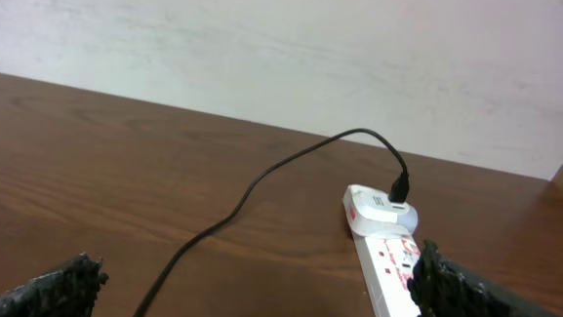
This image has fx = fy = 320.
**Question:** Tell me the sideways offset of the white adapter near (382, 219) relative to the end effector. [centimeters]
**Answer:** right: 13.8 centimeters

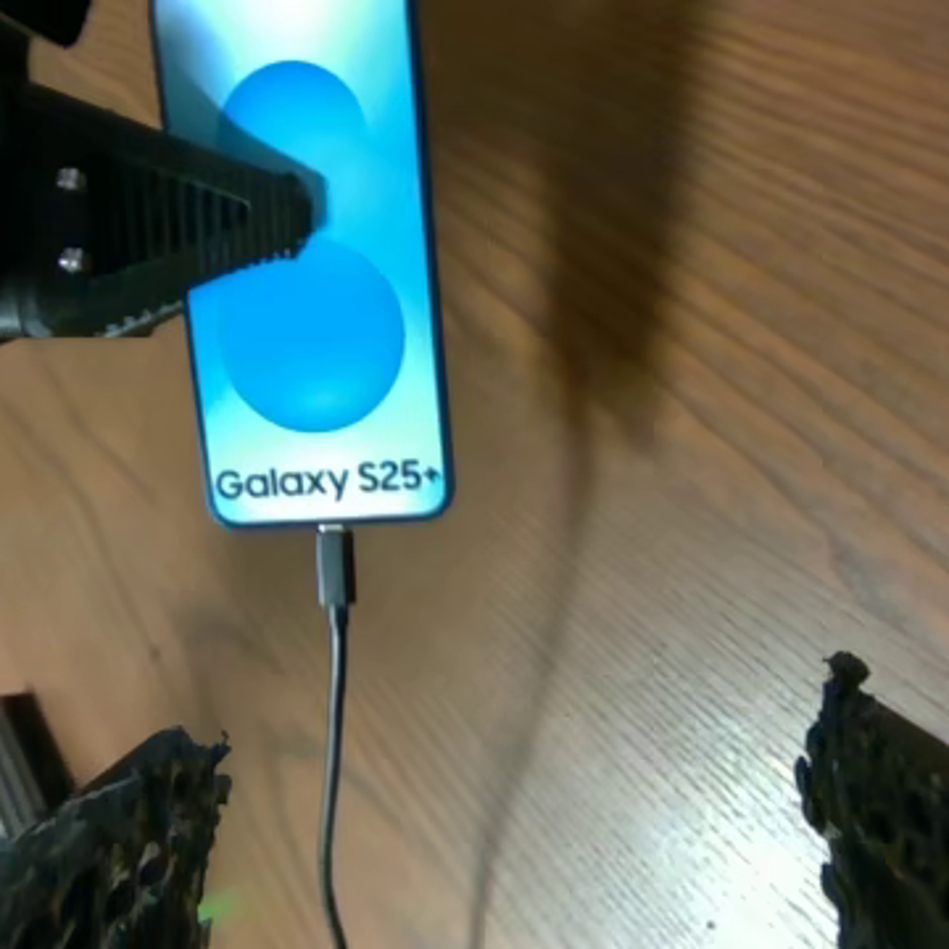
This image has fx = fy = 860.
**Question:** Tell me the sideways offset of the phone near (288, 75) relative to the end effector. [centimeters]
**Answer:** left: 5.1 centimeters

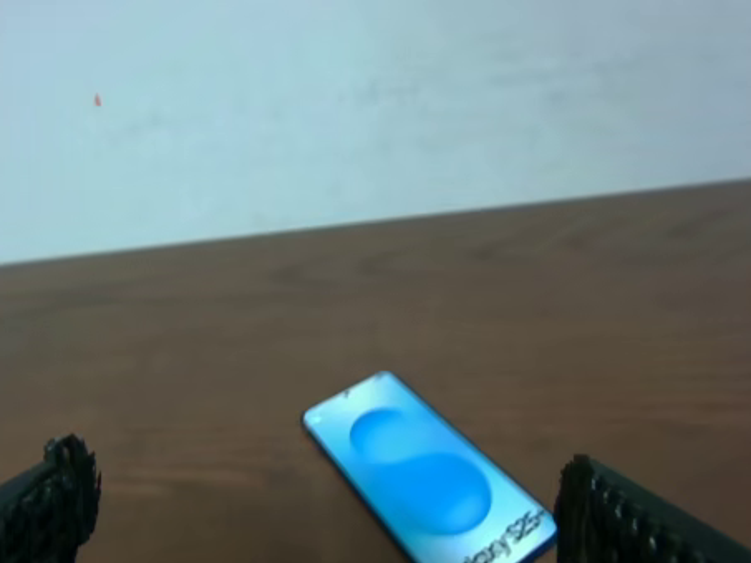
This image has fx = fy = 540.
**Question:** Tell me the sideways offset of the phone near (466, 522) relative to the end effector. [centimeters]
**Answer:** right: 7.4 centimeters

